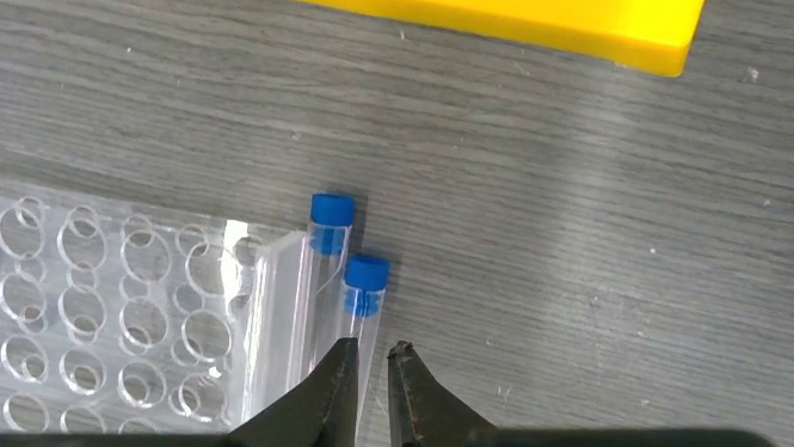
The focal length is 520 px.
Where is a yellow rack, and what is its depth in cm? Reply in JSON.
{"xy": [634, 31], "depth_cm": 12.7}
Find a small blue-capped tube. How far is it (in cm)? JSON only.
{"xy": [367, 270], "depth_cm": 15.6}
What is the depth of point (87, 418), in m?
0.190
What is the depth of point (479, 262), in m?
0.160
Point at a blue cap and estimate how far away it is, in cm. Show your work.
Position in the image: (332, 206)
Opposite edges: (311, 209), (354, 209)
Size in the image = 354 − 311 = 43 px
Physical size ≈ 1.3 cm
Distance = focal length × physical size ÷ size in the image = 520 × 1.3 ÷ 43 = 15.7 cm
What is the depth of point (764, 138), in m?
0.142
